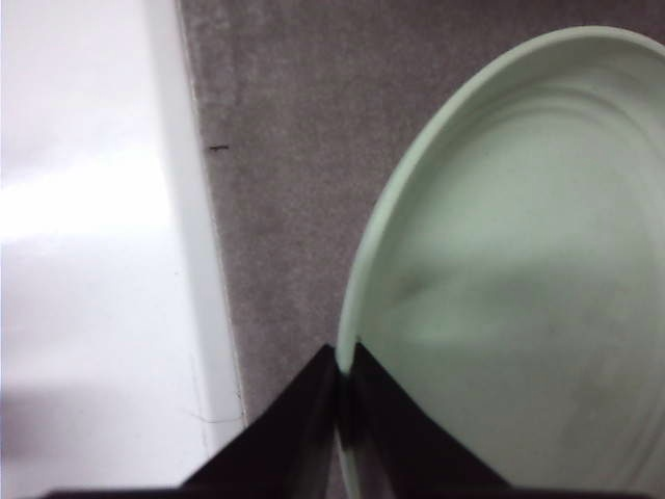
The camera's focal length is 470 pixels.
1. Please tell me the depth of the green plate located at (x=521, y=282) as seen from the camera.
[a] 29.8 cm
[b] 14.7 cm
b
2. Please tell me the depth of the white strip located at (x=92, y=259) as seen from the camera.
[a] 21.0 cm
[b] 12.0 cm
a
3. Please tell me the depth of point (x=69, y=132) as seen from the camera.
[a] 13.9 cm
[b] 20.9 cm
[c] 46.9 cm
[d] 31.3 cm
b
